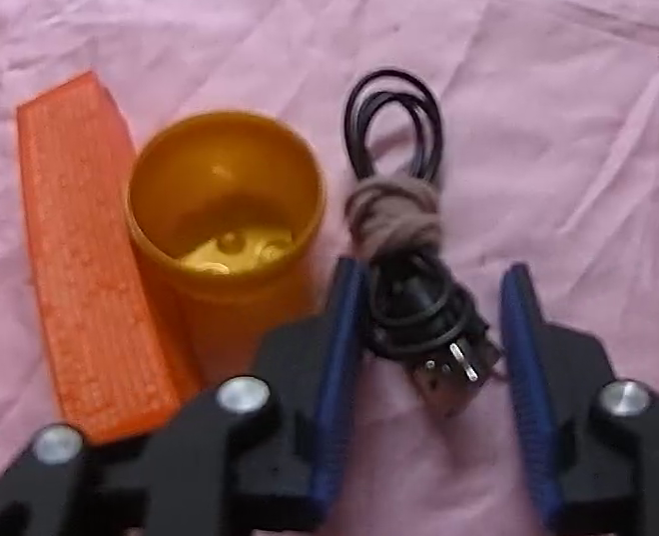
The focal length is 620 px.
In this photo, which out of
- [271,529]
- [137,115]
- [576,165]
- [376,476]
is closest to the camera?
[271,529]

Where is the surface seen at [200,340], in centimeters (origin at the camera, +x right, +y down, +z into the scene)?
(-2.8, 1.6, 13.1)

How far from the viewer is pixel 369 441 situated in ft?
0.384

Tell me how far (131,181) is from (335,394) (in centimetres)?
6.2

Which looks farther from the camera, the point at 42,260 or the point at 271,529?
the point at 42,260

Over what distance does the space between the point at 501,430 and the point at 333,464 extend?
4.5cm

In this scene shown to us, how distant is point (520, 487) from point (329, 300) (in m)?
0.051

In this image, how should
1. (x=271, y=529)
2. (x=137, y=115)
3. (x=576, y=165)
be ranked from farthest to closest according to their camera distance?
(x=137, y=115)
(x=576, y=165)
(x=271, y=529)

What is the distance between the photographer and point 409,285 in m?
0.114

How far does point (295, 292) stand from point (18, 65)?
0.132 metres

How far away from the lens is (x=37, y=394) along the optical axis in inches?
5.10

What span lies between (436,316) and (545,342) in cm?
2.0

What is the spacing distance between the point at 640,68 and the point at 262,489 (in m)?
0.141

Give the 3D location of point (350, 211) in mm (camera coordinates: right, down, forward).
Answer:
(4, -12, 128)

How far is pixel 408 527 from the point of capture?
109mm

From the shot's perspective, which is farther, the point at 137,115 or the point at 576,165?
the point at 137,115

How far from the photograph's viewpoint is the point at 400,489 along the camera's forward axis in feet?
0.369

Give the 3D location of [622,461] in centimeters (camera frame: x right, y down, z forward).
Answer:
(3.7, 2.7, 7.3)

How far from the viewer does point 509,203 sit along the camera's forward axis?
0.136m

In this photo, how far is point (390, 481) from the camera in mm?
113

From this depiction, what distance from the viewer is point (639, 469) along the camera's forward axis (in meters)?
0.067

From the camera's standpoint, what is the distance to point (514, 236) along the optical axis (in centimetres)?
13.2
